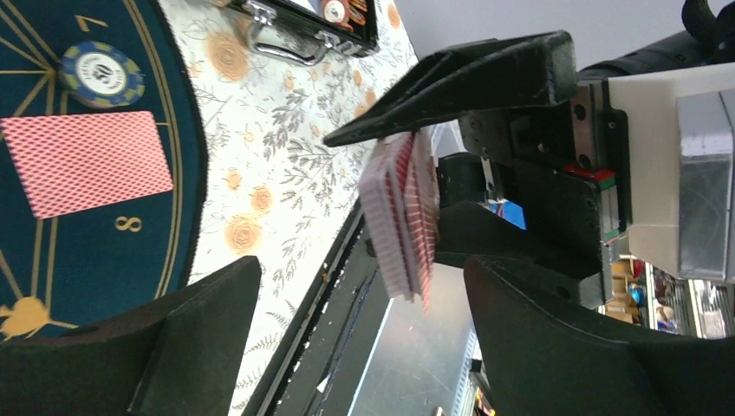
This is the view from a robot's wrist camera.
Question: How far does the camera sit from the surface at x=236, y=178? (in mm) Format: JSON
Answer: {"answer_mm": 357}

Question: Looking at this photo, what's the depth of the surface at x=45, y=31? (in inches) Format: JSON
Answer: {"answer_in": 9.4}

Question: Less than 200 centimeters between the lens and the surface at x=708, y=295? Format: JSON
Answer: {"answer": false}

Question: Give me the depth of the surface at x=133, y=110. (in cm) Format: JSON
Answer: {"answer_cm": 27.9}

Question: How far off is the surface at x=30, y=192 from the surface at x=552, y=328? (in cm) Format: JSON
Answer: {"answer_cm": 29.2}

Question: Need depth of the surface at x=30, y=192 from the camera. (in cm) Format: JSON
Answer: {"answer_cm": 22.8}

